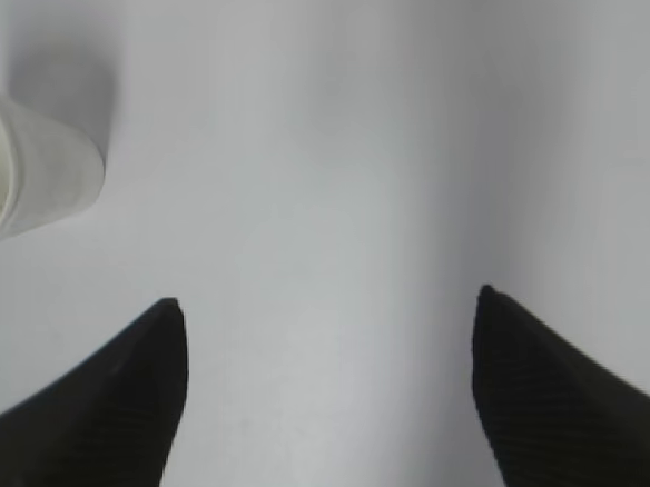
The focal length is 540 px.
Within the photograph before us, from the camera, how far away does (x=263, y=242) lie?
0.997ft

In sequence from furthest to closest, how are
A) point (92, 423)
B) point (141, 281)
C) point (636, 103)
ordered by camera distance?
point (141, 281) → point (636, 103) → point (92, 423)

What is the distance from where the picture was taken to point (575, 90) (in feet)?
0.913

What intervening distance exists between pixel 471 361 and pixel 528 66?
16.0cm

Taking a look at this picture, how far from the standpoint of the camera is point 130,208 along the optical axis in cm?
30.8

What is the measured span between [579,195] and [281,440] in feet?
0.694

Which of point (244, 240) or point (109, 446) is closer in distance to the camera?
point (109, 446)

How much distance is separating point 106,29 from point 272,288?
168 mm

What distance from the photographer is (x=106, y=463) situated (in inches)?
3.23

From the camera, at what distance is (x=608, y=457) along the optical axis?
0.073 meters

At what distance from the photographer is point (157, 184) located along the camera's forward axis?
0.305m

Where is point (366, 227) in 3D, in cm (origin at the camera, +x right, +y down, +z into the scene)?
(2.3, -0.9, 29.7)

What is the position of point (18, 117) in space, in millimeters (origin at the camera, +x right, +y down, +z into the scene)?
(-133, -55, 238)

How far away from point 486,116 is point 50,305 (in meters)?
0.265

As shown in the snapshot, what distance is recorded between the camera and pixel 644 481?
0.066 m

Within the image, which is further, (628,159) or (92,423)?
(628,159)

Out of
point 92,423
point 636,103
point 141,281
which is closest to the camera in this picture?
point 92,423

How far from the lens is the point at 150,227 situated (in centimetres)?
30.9

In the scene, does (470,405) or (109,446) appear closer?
(109,446)

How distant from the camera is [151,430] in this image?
9.9 cm

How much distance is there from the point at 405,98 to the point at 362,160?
0.131 ft

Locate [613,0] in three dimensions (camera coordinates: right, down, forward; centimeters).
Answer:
(14.6, -12.3, 27.0)

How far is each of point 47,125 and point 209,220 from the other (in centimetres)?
9.2
